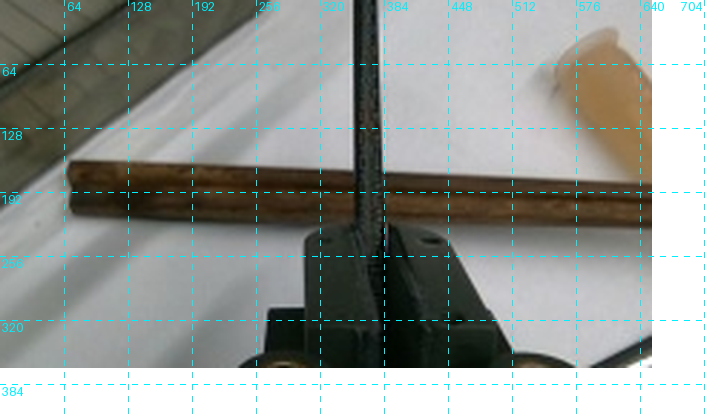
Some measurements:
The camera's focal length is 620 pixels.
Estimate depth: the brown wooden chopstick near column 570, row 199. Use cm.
The camera is 15.0 centimetres from the brown wooden chopstick near column 570, row 199.
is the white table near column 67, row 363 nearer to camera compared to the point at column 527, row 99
yes
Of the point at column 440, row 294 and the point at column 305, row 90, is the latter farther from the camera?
yes
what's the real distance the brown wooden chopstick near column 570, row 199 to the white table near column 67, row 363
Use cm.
I get 12.0 centimetres.
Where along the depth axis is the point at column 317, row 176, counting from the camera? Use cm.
15.0 centimetres from the camera.
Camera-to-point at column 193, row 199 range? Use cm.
I'd say 14.7 centimetres.
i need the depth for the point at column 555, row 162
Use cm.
Around 17.6 centimetres.
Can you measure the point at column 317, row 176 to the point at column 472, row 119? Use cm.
approx 5.7 centimetres
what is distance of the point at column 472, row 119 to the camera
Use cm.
It's roughly 18.1 centimetres from the lens.
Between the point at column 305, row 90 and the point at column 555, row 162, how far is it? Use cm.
Looks like 7.3 centimetres.
